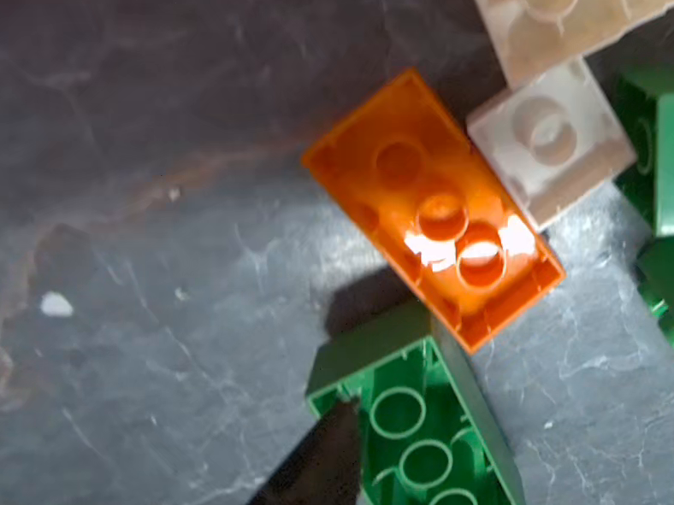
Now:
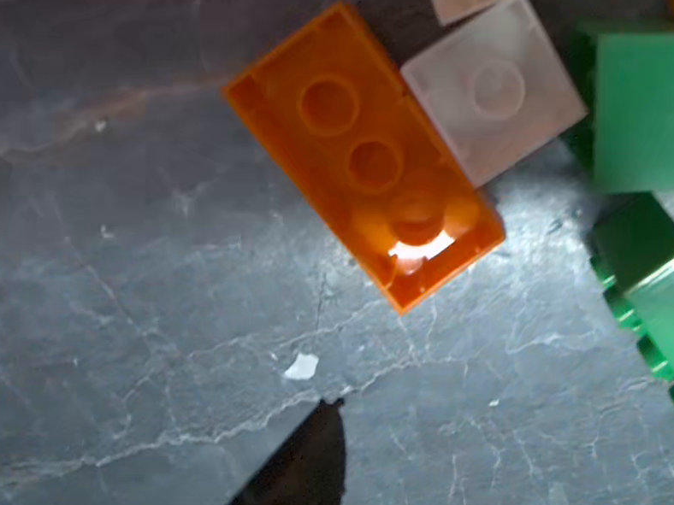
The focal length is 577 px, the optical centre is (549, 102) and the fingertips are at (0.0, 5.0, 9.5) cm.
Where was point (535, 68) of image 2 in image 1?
[590, 120]
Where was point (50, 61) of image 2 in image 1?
[125, 135]
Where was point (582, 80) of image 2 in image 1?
[633, 128]
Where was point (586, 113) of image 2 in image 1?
[637, 158]
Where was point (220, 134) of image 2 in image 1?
[288, 195]
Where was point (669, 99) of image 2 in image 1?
out of view
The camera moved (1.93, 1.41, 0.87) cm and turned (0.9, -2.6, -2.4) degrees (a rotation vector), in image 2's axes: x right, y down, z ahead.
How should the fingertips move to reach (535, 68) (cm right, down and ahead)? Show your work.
Match in image 1: (590, 120)
Lens distortion: small
With the camera's turn undone = (590, 120) rotated by (-0.9, 2.6, 2.4) degrees = (615, 131)
Shift in x = 615 - 535 = 80 px
Pixels from centre = 615 - 549 = 66 px
Depth = (focal length × move right - pixels from centre × move ahead) / shift = (577 × 1.93 - 66 × 0.87) / 80 = (1113.61 - 57.42) / 80 = 1056.19 / 80 = 13.2 cm
Right of the camera = (x - centre x) × depth / focal length = (535 - 549) × 13.2 / 577 = -0.3 cm
Down from the camera = (y - centre y) × depth / focal length = (68 - 102) × 13.2 / 577 = -0.8 cm
Offset = (right, down, depth) - fingertips = (-0.3, -0.8, 13.2) - (0.0, 5.0, 9.5) = (-0.3, -5.8, 3.7) cm
Would the fingertips close on that exact spot? no
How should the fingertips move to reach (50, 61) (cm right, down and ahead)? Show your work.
Match in image 1: (125, 135)
Lens distortion: small
With the camera's turn undone = (125, 135) rotated by (-0.9, 2.6, 2.4) degrees = (163, 126)
Shift in x = 163 - 50 = 113 px
Pixels from centre = 163 - 549 = -386 px
Depth = (focal length × move right - pixels from centre × move ahead) / shift = (577 × 1.93 - (-386) × 0.87) / 113 = (1113.61 - (-335.82)) / 113 = 1449.43 / 113 = 12.8 cm
Right of the camera = (x - centre x) × depth / focal length = (50 - 549) × 12.8 / 577 = -11.1 cm
Down from the camera = (y - centre y) × depth / focal length = (61 - 102) × 12.8 / 577 = -0.9 cm
Offset = (right, down, depth) - fingertips = (-11.1, -0.9, 12.8) - (0.0, 5.0, 9.5) = (-11.1, -5.9, 3.3) cm
Would the fingertips close on that exact spot? no
